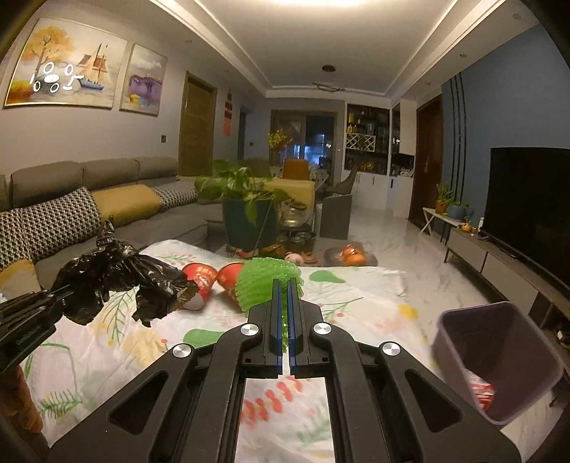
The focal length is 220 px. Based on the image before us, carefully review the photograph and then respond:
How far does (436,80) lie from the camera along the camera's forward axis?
2035 mm

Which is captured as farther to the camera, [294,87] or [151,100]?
[294,87]

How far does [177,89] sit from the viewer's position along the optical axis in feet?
6.863

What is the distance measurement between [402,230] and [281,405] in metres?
3.285

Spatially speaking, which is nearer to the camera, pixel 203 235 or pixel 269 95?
pixel 203 235

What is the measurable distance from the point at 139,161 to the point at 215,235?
43.23 inches

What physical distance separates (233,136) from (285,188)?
2.594m

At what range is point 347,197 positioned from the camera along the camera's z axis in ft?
6.621

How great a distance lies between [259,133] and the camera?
4.736 m

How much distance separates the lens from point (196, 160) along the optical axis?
2959 mm

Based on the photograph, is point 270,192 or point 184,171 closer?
point 270,192

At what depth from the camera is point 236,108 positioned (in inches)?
149.98

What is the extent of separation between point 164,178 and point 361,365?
7.897 feet

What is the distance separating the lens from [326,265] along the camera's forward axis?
2.571 ft

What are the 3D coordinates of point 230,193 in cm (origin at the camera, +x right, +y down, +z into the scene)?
(-13.8, -10.7, 57.0)

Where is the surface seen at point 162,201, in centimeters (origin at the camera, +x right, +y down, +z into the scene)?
(-99.1, -26.4, 162.1)

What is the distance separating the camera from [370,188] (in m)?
4.427

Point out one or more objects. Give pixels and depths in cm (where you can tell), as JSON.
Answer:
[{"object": "purple bin", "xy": [499, 360]}, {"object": "dark television", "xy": [531, 207]}, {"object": "potted green plant", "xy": [246, 210], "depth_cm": 51.0}, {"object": "green foam net sleeve", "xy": [264, 285]}]
